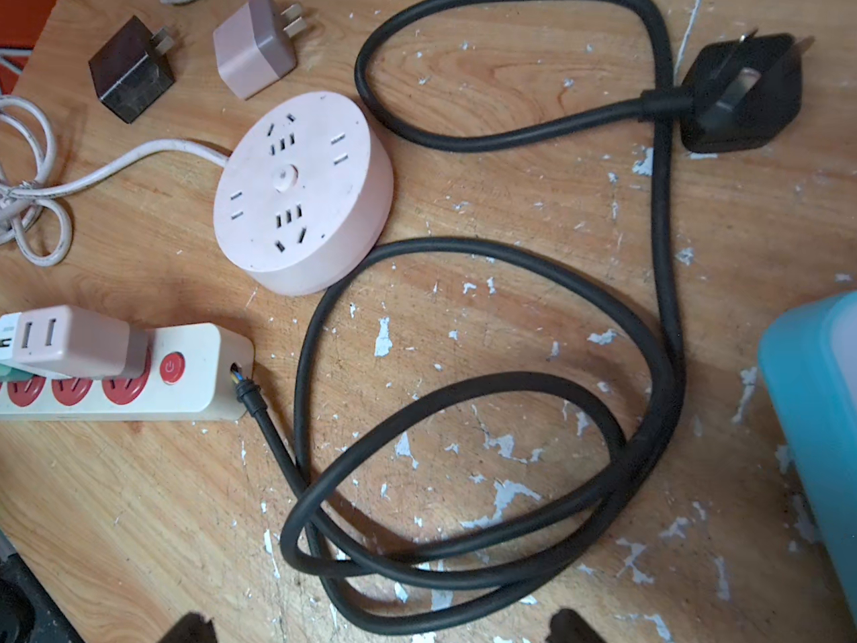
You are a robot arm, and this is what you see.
After a quarter turn clockwise of the image, which of the black plug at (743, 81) or the socket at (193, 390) lies closer to the left edge?
The socket.
If the image were flipped only top to bottom, which side of the black plug would the socket be on, right or left?
Left.
A laser rangefinder at the camera fires one pulse that strikes both the socket and the black plug. Does the reflection off the socket come back earlier?
No.
If the black plug were moved to the opposite side of the gripper, would it then be to the left of the gripper from the camera's view?
Yes.
For a person standing where the camera is and facing the same way, which hand, right or left, is nearer to the socket?
Left.
Does the socket fall short of being as close to the camera as the black plug?
Yes.
